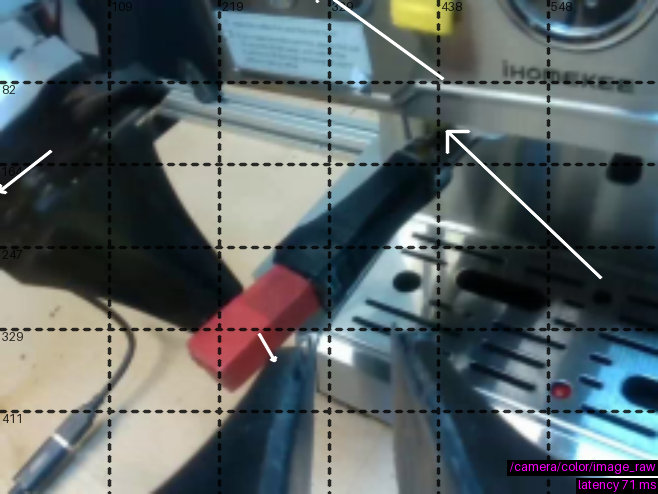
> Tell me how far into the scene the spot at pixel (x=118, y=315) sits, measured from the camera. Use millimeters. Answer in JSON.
{"result_mm": 516}
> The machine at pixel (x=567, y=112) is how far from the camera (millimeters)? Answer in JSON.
{"result_mm": 177}
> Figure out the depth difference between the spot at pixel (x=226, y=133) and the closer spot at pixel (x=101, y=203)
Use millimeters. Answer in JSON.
{"result_mm": 493}
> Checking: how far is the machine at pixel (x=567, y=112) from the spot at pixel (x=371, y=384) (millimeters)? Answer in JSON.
{"result_mm": 231}
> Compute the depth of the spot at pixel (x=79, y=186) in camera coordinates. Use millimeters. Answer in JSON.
{"result_mm": 208}
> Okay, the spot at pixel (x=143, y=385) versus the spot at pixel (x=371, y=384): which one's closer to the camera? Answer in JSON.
{"result": "spot at pixel (x=371, y=384)"}
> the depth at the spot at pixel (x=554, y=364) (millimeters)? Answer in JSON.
{"result_mm": 342}
